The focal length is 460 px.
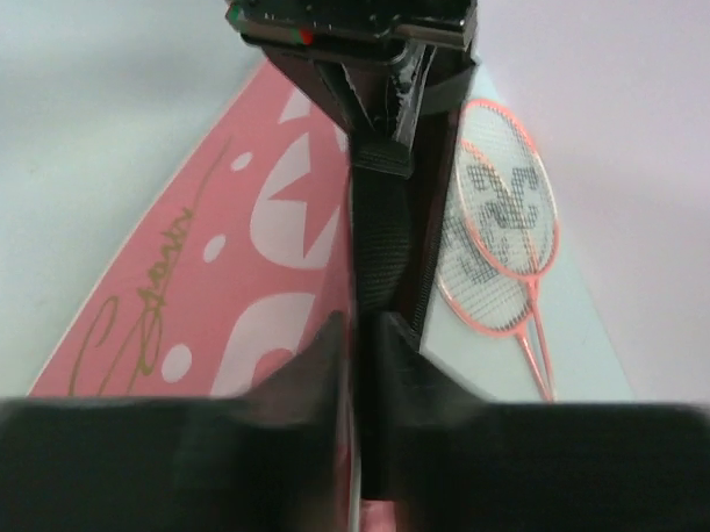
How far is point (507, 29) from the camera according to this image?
0.591 meters

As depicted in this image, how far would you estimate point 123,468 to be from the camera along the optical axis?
0.031 metres

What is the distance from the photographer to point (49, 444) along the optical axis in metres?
0.032

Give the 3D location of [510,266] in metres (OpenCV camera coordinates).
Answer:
(0.196, 0.000, 0.572)

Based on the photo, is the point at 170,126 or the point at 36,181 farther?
the point at 170,126

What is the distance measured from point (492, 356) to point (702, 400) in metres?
0.354

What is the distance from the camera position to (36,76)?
0.309 meters

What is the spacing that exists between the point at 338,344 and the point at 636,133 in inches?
22.66

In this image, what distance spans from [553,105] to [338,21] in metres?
0.561

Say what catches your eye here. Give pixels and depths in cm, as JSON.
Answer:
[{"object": "bag", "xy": [504, 236], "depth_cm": 58.0}]

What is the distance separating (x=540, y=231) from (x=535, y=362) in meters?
0.186

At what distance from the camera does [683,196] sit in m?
0.531

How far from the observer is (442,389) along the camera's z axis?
3.27 inches

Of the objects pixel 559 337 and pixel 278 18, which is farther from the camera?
pixel 559 337

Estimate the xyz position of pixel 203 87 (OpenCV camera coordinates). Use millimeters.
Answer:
(-127, -149, 377)

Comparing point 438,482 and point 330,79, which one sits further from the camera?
point 330,79

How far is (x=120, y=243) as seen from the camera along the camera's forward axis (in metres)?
0.317

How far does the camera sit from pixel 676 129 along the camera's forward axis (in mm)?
509
